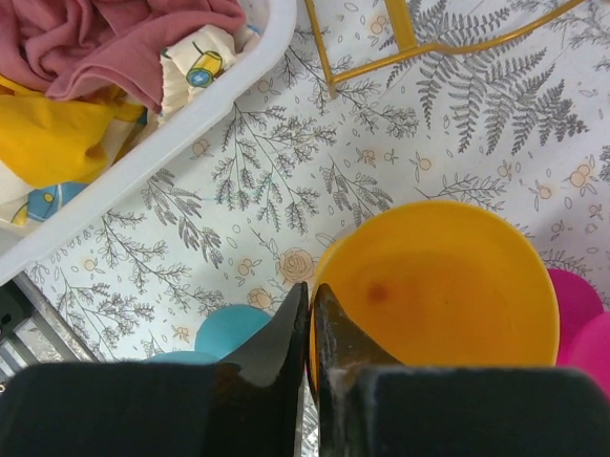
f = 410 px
<question>Tell me the distance between the camera and pixel x=191, y=185. In cm, please. Return JSON.</question>
<answer>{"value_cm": 32.6}</answer>
<question>For this image, is pixel x=200, y=22 less than 10 centimeters away from the camera? Return JSON.</question>
<answer>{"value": false}</answer>
<question>What's the range from the camera to pixel x=316, y=71 in cm? Return JSON.</question>
<answer>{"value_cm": 31.1}</answer>
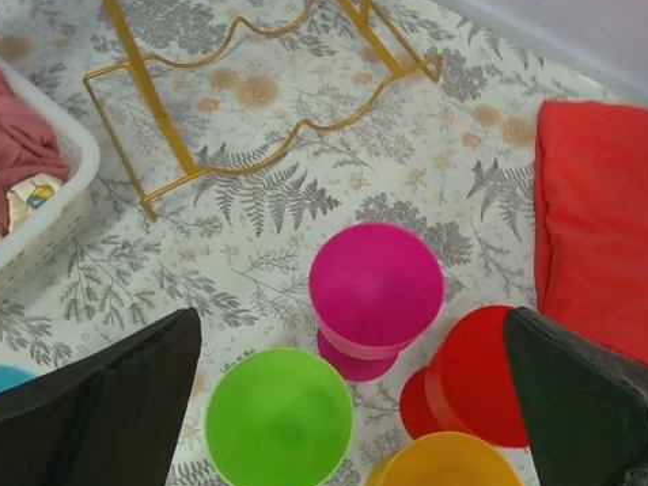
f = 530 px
<question>Tell me the distance between the camera and pixel x=258, y=456. In cm, please. Return JSON.</question>
<answer>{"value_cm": 31.5}</answer>
<question>For this image, is pixel x=423, y=64 less than 100 centimeters away from the camera? Return JSON.</question>
<answer>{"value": true}</answer>
<question>What's the range from the camera to pixel x=492, y=48 in cm? Return JSON.</question>
<answer>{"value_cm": 61.9}</answer>
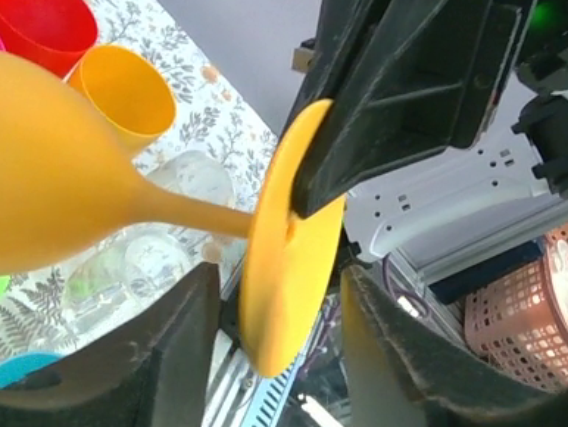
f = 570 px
<question>Tell me the distance between the camera and pixel x=368, y=34. In cm, please. Return JSON.</question>
<answer>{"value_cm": 15.8}</answer>
<question>For this image, is pixel x=193, y=418 less than 28 centimeters away from the camera? Return JSON.</question>
<answer>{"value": true}</answer>
<question>What's the range from the camera to pixel x=267, y=413 in cm? Return JSON.</question>
<answer>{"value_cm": 60.9}</answer>
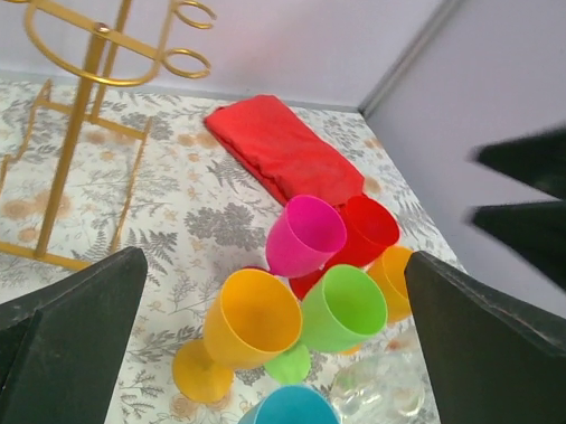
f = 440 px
<question>Tell me the distance between the camera and pixel x=540, y=138. In cm, please. Return JSON.</question>
<answer>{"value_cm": 31.9}</answer>
<question>For this image, is pixel x=152, y=102 less than 34 centimeters away from the camera? Return JSON.</question>
<answer>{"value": false}</answer>
<question>What's the range from the camera to pixel x=271, y=389 in cm? Return JSON.</question>
<answer>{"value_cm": 54.0}</answer>
